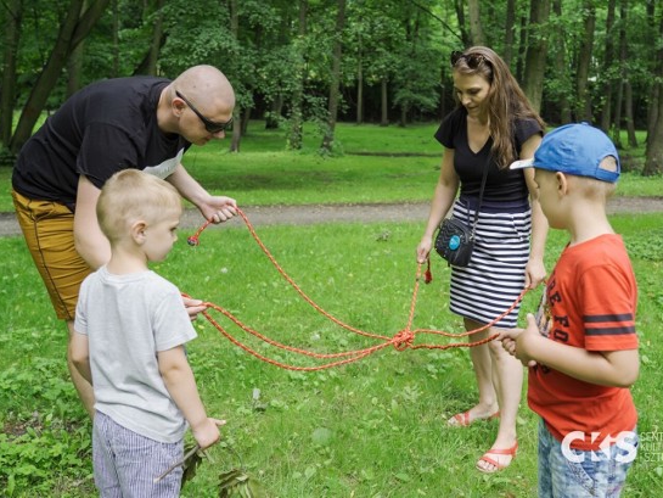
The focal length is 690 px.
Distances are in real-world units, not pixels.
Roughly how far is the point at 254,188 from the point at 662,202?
8.93m

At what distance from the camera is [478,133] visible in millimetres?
3681

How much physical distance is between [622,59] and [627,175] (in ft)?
17.7

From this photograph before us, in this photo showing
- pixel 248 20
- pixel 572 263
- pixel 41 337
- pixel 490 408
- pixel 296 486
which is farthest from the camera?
pixel 248 20

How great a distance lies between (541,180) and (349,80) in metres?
19.9

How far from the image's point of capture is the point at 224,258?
8.12m

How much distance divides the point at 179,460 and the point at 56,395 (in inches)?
86.8

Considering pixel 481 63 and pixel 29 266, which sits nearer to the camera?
pixel 481 63

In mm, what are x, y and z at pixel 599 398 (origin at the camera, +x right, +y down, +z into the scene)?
(860, 481, 2210)

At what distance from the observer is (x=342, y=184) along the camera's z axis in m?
17.3

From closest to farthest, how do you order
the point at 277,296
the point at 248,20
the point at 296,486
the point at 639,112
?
the point at 296,486
the point at 277,296
the point at 248,20
the point at 639,112

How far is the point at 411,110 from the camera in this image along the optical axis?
4779cm

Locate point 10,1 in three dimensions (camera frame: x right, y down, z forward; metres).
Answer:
(-8.76, -6.74, 19.04)

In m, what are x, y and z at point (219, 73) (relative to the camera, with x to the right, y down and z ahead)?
(-0.47, -0.74, 2.92)

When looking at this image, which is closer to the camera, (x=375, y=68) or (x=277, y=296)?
(x=277, y=296)

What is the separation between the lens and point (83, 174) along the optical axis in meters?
2.82

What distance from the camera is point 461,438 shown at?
394 cm

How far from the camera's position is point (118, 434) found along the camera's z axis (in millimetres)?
2284

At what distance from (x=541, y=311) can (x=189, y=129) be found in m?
1.62

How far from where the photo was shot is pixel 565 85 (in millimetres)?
20356

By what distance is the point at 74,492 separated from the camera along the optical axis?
3357 mm

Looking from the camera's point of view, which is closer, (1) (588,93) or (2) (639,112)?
(1) (588,93)

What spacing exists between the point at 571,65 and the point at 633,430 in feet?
112
